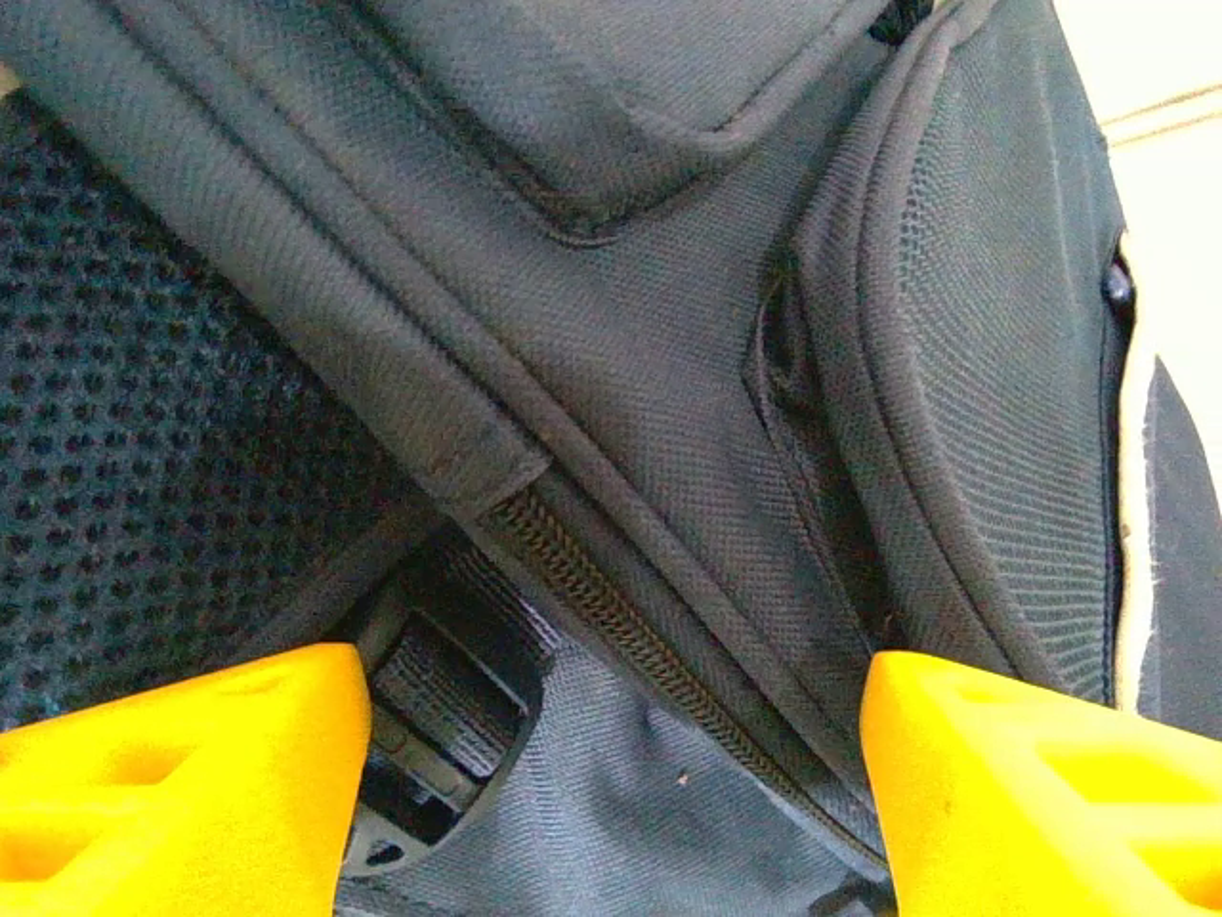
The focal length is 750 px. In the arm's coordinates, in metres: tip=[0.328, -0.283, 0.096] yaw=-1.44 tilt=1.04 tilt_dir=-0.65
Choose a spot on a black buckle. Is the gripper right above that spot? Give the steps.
Black buckle: pixel (449, 698)
Where the gripper would land: (616, 688)
Error right in the picture ~ -0.011 m
Error up in the picture ~ -0.003 m
Picture right, in the arm's axes = (cos(yaw), sin(yaw)) = (cos(-1.44), sin(-1.44)) = (0.130, -0.991)
Picture up, in the arm's axes = (-sin(yaw), cos(yaw)) = (0.991, 0.130)
Move = error right * picture right + error up * picture up = -0.011 * (0.130, -0.991) + (-0.003) * (0.991, 0.130) = (-0.004, 0.011) m
New position = tip + move = (0.328, -0.283) + (-0.004, 0.011) = (0.324, -0.272) m
Distance to move = sqrt((-0.004)**2 + 0.011**2) = 0.012 m
Lined up (within 0.02 m)? 0.012 < 0.02, so yes
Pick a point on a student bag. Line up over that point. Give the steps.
Student bag: pixel (631, 325)
Where the gripper would land: (616, 688)
Error right in the picture ~ -0.004 m
Error up in the picture ~ 0.045 m
Picture right, in the arm's axes = (cos(yaw), sin(yaw)) = (cos(-1.44), sin(-1.44)) = (0.130, -0.991)
Picture up, in the arm's axes = (-sin(yaw), cos(yaw)) = (0.991, 0.130)
Move = error right * picture right + error up * picture up = -0.004 * (0.130, -0.991) + 0.045 * (0.991, 0.130) = (0.044, 0.010) m
New position = tip + move = (0.328, -0.283) + (0.044, 0.010) = (0.372, -0.273) m
Distance to move = sqrt(0.044**2 + 0.010**2) = 0.045 m
Lined up already (within 0.02 m)? 0.045 >= 0.02, so no
